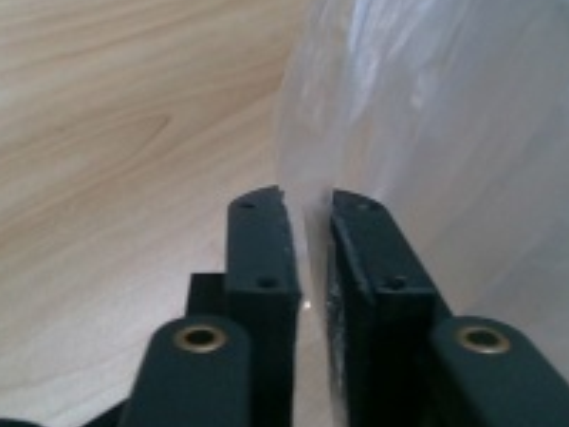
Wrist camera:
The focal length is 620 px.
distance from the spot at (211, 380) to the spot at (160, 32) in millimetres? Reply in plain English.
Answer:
They're about 256 mm apart.
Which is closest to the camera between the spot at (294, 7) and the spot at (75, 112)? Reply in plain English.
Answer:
I'd say the spot at (75, 112).
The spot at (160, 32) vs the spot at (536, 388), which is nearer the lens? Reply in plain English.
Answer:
The spot at (536, 388), it seems.
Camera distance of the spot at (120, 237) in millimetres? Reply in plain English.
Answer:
Estimated at 221 mm.
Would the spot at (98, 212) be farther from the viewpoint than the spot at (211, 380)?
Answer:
yes
